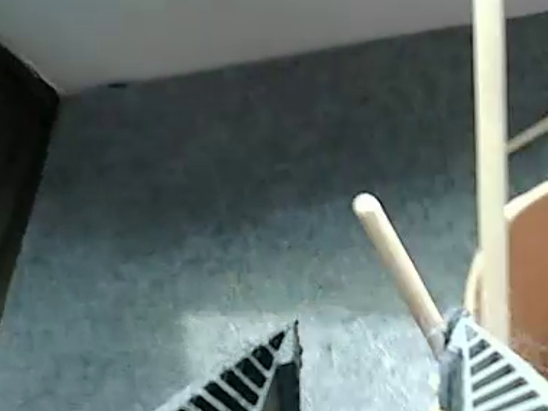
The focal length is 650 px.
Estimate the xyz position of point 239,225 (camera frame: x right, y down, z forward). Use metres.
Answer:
(-0.023, 0.013, 0.439)

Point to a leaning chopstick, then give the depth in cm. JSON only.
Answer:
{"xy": [392, 258], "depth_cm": 14.7}

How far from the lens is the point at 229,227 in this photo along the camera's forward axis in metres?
0.441

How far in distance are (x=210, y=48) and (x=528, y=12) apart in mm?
224

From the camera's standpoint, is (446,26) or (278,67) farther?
(278,67)

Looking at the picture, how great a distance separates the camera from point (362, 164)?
41.9cm

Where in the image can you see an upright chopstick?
[487, 86]

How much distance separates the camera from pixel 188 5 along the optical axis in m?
0.458

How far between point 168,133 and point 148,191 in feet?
0.162

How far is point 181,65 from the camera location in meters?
0.520

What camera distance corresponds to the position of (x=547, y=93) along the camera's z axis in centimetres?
38.5

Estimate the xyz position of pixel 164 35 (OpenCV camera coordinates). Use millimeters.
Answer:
(-79, -122, 490)

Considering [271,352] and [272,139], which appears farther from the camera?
[272,139]

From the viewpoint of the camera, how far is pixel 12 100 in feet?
1.780

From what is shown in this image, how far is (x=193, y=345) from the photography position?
0.411 metres

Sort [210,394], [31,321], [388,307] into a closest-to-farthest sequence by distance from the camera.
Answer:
[210,394], [388,307], [31,321]

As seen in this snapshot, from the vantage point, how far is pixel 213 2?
0.451m

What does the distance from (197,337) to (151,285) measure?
0.187ft

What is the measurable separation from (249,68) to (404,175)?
0.539 feet
